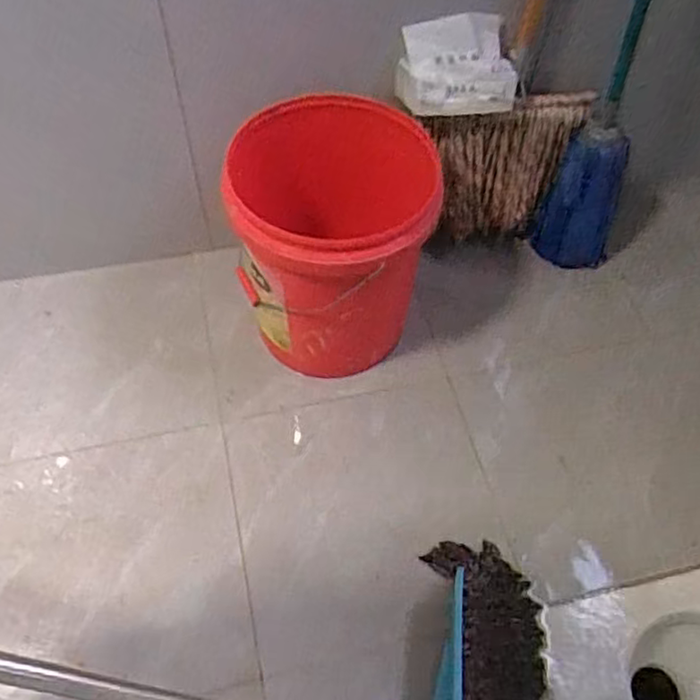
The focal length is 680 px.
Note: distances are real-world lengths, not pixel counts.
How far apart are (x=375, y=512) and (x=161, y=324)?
1.640ft

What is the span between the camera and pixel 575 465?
1073 millimetres

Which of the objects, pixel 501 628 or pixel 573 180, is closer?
pixel 501 628

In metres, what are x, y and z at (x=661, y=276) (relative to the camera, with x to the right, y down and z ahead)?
(0.572, -0.135, 1.240)

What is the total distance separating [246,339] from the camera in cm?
114.4

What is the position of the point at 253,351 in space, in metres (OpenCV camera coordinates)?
(-0.162, 0.002, 1.137)

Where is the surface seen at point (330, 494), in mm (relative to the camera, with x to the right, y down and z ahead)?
(-30, 226, 1060)

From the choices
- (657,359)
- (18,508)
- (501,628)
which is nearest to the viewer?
(501,628)

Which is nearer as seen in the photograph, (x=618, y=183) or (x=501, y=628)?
(x=501, y=628)

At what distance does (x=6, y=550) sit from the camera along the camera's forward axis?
0.99 metres

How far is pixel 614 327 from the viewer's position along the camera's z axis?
1.20 m

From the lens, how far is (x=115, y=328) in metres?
1.19

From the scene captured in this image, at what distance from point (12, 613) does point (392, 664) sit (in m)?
0.53

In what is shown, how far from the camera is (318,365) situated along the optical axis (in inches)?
44.18

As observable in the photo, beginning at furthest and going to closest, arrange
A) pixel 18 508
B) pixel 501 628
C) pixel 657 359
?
pixel 657 359, pixel 18 508, pixel 501 628

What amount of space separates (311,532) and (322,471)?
102mm

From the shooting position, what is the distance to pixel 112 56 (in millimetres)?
979

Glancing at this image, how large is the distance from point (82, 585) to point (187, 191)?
680 mm

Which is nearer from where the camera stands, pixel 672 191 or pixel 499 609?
pixel 499 609

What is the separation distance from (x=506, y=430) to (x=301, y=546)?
37.5 centimetres

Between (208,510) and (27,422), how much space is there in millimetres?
337

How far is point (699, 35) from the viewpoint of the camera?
1.04 meters

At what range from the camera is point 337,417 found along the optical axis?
1121mm
